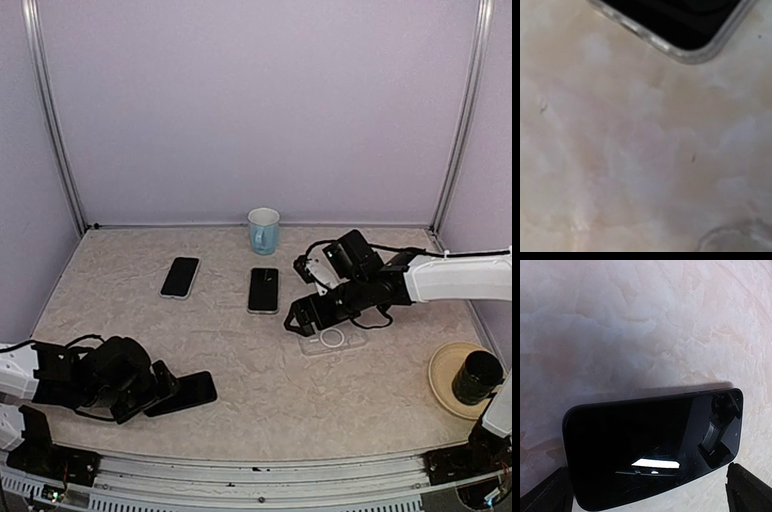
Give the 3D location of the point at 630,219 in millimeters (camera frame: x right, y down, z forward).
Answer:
(-6, 40, 177)

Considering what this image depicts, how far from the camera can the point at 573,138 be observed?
0.189 meters

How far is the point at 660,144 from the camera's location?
0.182 m

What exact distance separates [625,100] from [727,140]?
48 millimetres

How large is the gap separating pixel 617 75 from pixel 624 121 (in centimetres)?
2.2

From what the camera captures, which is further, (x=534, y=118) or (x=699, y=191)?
(x=534, y=118)

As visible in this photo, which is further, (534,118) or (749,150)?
(534,118)

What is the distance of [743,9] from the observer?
0.576 ft

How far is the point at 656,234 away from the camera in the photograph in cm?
17.4

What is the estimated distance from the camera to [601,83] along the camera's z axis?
0.192 metres

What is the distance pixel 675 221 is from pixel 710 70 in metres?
0.067

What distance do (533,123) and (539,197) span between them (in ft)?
0.115

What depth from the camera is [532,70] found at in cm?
20.0

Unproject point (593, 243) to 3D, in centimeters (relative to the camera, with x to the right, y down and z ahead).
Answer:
(-2.2, 5.1, 17.8)

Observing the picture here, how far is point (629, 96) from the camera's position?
188 millimetres

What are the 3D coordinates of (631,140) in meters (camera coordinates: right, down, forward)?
(-0.006, 0.006, 0.184)

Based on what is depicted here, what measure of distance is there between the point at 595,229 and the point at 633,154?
36 millimetres

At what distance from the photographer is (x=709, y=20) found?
0.583 feet

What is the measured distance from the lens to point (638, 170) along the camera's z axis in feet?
0.594

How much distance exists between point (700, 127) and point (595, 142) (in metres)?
0.046
